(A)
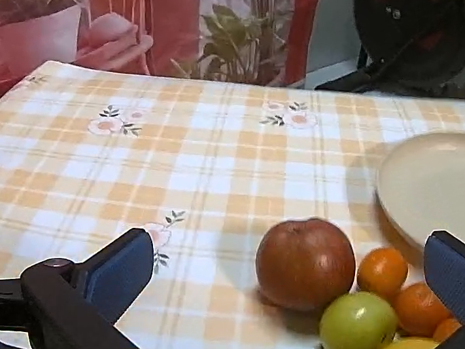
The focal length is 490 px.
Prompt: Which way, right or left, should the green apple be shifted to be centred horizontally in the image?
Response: left

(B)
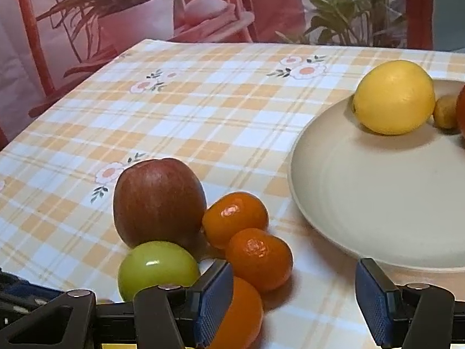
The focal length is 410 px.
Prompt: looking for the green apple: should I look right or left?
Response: left

